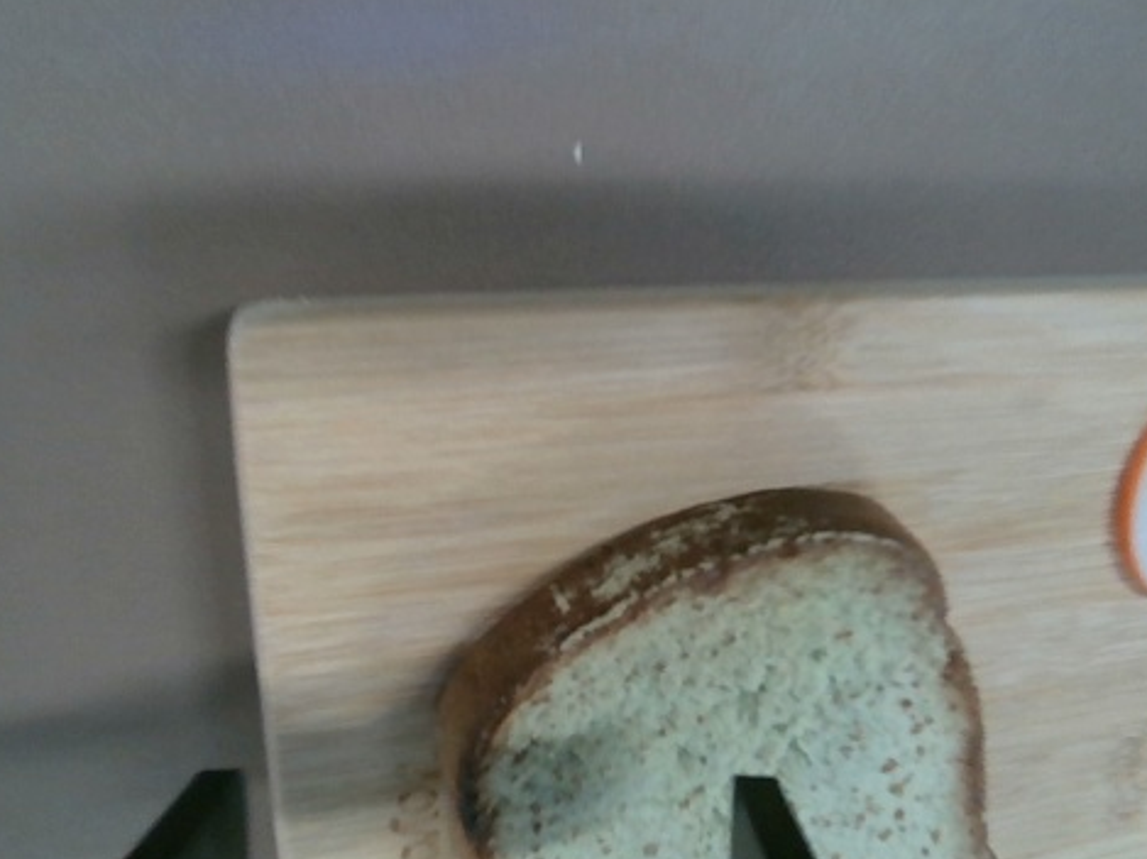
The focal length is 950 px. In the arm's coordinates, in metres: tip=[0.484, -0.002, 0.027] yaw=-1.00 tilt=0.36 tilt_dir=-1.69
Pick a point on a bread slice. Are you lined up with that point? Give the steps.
Bread slice: pixel (761, 632)
Spot straight below the gripper: (493, 801)
Offset right in the picture ≈ 0.051 m
Offset up in the picture ≈ 0.024 m
Picture right, in the arm's axes = (cos(yaw), sin(yaw)) = (cos(-1.00), sin(-1.00)) = (0.540, -0.841)
Picture up, in the arm's axes = (-sin(yaw), cos(yaw)) = (0.841, 0.540)
Move = offset right · picture right + offset up · picture up = 0.051 · (0.540, -0.841) + 0.024 · (0.841, 0.540) = (0.048, -0.030) m
Goal = tip + move = (0.484, -0.002) + (0.048, -0.030) = (0.532, -0.032) m
Length of the move = √(0.048² + (-0.030)²) = 0.057 m
Lined up (within 0.02 m)? 0.057 ≥ 0.02, so no
